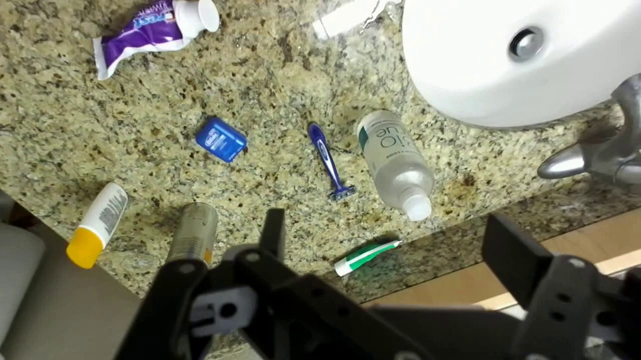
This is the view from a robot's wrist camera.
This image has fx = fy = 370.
| viewer distance to the small box at (220, 139) | 43.3 cm |
| camera depth of the surface at (145, 121) | 43.0 cm |
| the surface at (135, 179) observed depth | 47.5 cm |
| viewer distance to the surface at (358, 153) | 49.1 cm |
| the surface at (459, 303) depth estimate | 50.7 cm |
